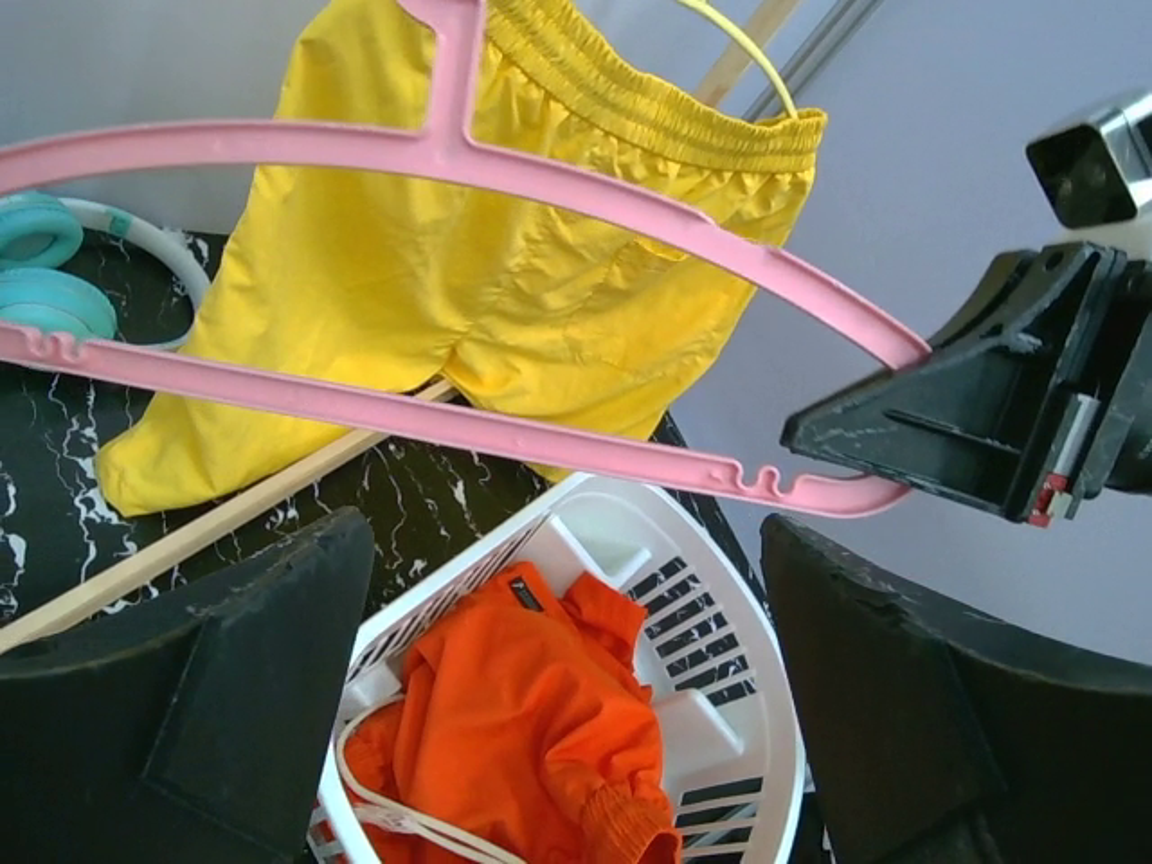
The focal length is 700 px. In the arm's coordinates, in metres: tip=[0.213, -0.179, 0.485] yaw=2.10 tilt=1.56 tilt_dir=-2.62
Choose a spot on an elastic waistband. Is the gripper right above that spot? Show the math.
Elastic waistband: pixel (546, 36)
Where the gripper would land: (192, 853)
Offset right in the image ≈ 0.007 m
Offset up in the image ≈ 0.379 m
Image right, in the arm's axes = (cos(yaw), sin(yaw)) = (cos(2.10), sin(2.10)) = (-0.505, 0.863)
Image up, in the arm's axes = (-sin(yaw), cos(yaw)) = (-0.863, -0.505)
Move = offset right · image right + offset up · image up = 0.007 · (-0.505, 0.863) + 0.379 · (-0.863, -0.505) = (-0.331, -0.185) m
New position = tip + move = (0.213, -0.179) + (-0.331, -0.185) = (-0.118, -0.364) m
Length of the move = √((-0.331)² + (-0.185)²) = 0.379 m
Lined up (within 0.02 m)? 0.379 ≥ 0.02, so no
